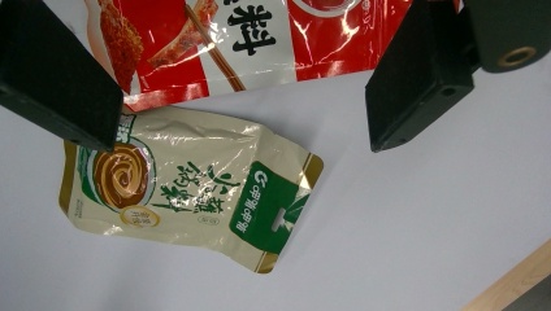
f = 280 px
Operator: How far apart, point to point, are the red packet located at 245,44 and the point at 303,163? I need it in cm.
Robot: 8.4 cm
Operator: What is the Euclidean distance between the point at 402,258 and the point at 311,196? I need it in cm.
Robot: 12.3 cm
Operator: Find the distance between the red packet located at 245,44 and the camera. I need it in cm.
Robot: 16.9 cm
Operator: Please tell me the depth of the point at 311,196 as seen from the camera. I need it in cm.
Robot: 23.4 cm
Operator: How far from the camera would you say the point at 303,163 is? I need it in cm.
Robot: 19.0 cm
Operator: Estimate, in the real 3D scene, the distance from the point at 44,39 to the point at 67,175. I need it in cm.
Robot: 17.4 cm
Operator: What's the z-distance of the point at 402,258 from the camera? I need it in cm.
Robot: 27.5 cm
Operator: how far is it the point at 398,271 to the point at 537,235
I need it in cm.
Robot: 13.9 cm
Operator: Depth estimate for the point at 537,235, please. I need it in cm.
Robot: 27.5 cm
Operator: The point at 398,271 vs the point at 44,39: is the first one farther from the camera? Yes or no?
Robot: yes
